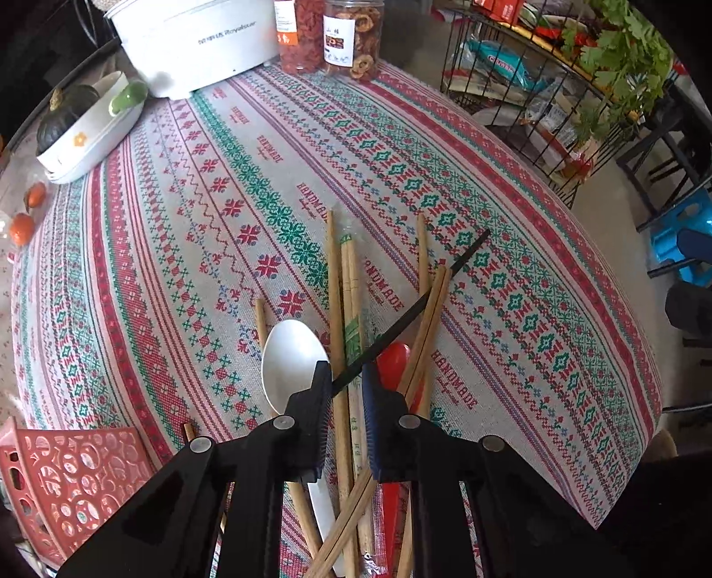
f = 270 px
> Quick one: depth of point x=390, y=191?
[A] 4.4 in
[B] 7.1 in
[B] 7.1 in
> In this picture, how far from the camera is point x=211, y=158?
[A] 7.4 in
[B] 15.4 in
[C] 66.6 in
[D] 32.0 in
[A] 7.4 in
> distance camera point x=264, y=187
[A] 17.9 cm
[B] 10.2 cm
[A] 17.9 cm
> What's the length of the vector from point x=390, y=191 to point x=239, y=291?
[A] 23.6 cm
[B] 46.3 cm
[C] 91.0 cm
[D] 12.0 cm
[D] 12.0 cm
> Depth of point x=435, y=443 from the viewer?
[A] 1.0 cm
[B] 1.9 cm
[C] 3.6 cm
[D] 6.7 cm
[D] 6.7 cm
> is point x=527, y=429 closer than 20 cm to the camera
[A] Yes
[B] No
[A] Yes
